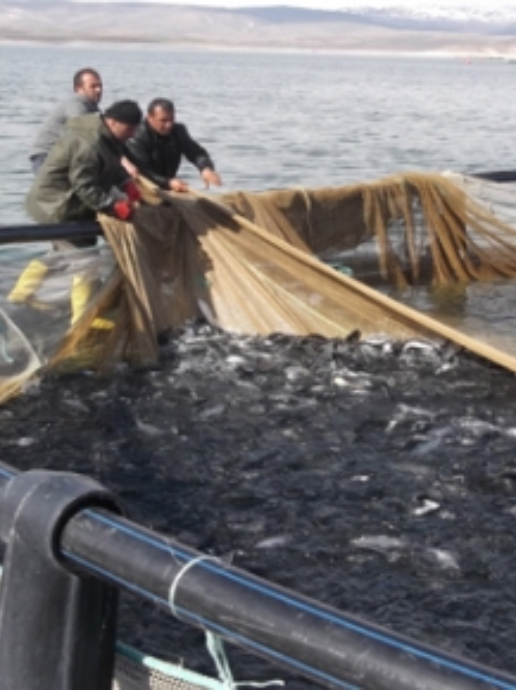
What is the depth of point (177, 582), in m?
2.311
